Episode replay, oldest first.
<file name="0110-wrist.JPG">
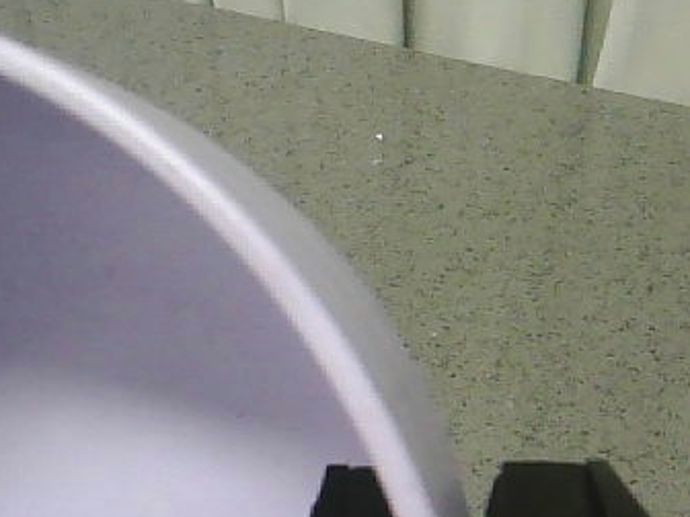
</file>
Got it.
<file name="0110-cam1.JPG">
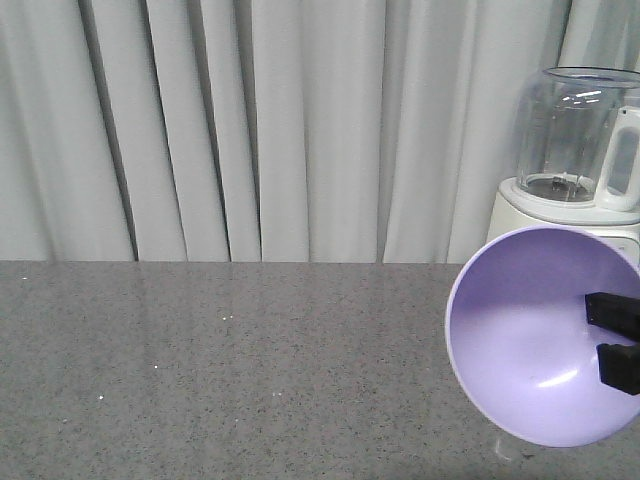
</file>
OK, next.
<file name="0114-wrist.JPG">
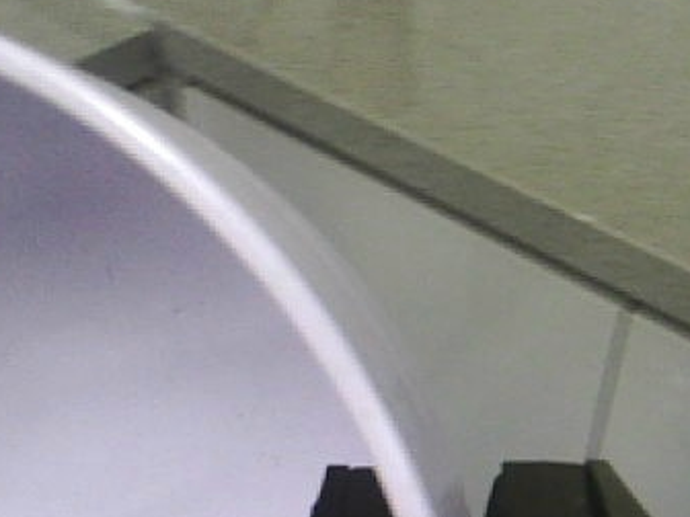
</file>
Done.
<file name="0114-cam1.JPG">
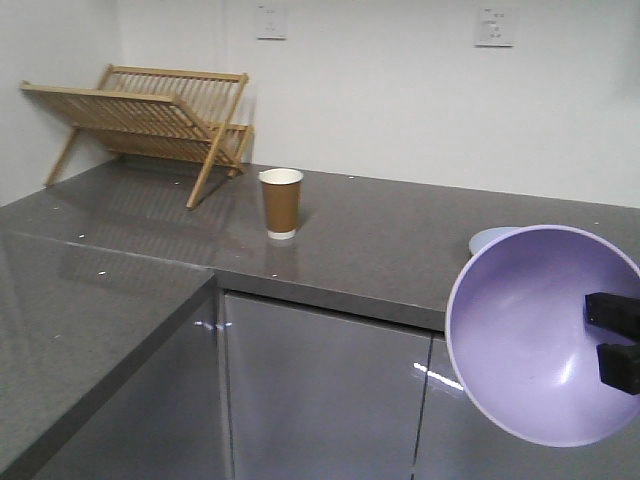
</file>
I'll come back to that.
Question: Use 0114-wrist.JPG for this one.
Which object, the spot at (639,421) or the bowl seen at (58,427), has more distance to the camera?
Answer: The spot at (639,421)

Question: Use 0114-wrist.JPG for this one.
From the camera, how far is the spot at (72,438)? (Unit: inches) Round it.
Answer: About 6 inches

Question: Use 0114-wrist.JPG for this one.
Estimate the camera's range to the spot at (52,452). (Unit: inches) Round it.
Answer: About 6 inches

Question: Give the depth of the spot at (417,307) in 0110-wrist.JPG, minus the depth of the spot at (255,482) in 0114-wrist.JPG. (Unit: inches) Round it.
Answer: 16 inches

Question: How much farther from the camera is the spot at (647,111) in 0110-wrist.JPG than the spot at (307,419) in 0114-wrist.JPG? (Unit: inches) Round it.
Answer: 21 inches

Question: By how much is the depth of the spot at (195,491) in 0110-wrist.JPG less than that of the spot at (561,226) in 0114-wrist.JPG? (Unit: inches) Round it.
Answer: 19 inches

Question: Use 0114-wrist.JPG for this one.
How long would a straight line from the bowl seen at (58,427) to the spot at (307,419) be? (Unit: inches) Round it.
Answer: About 2 inches

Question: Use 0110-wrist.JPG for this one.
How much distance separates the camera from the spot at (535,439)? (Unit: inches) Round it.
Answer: About 19 inches

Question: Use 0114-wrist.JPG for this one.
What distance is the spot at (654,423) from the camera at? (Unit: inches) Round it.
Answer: About 27 inches

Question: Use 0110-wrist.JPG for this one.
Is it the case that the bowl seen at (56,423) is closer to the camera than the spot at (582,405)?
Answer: Yes

